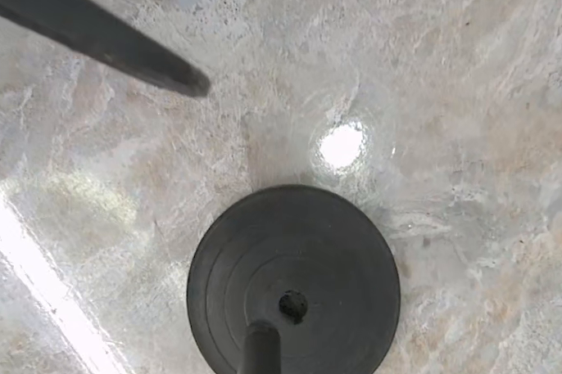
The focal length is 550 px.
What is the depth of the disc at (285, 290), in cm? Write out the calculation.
Real size ~ 11.3 cm
Edge pixels: (194, 254), (393, 334)
Size in pixels = sqrt((393 - 194)**2 + (334 - 254)**2) = 214 px
Distance = focal length * real size / size in pixels = 550 * 11.3 / 214 = 29.0 cm
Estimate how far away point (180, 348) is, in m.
0.31
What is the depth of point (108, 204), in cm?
29.3
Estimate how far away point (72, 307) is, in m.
0.30
